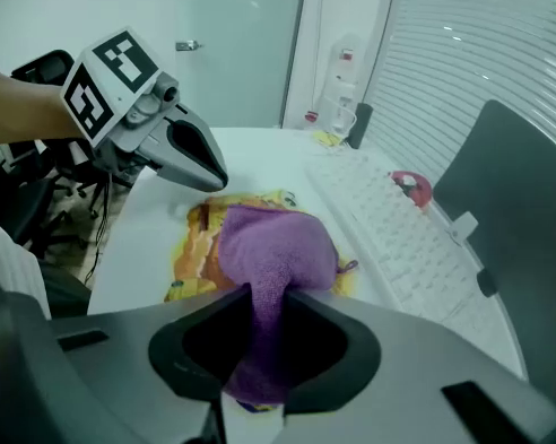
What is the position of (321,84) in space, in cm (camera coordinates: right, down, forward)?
(46.4, -136.4, 136.8)

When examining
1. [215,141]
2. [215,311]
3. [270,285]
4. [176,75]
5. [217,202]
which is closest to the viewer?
[215,311]

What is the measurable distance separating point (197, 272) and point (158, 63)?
8.63 inches

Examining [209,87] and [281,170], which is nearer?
[281,170]

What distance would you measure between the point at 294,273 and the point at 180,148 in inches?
6.47

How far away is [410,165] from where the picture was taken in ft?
1.29

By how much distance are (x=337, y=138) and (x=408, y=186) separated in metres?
0.23

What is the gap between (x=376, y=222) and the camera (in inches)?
8.37

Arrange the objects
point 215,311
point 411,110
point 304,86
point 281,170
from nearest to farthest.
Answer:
point 215,311
point 281,170
point 411,110
point 304,86

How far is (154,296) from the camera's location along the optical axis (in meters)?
0.14

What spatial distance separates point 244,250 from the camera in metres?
0.12

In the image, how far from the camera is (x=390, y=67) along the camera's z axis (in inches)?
13.53

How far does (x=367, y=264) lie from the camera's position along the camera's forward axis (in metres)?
0.19

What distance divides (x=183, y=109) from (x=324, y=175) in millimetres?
226

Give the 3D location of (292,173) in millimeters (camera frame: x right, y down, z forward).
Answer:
(27, -88, 303)

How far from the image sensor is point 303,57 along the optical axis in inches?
42.41

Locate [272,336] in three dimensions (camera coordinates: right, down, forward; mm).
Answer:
(-2, 66, 92)

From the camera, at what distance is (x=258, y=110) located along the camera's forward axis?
126.7 cm

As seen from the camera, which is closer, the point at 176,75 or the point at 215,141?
the point at 215,141

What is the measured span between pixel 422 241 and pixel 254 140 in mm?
370

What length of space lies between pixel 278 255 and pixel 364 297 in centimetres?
13.0

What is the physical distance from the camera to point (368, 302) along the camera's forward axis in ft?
0.56

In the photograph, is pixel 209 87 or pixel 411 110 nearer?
pixel 411 110
